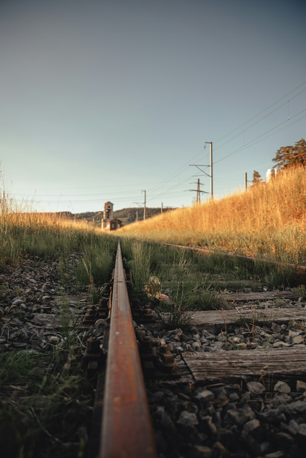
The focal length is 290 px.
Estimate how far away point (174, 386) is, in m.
0.576
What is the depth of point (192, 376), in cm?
57.8
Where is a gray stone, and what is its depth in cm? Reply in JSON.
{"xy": [239, 415], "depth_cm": 57.1}
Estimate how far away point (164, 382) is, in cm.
57.7
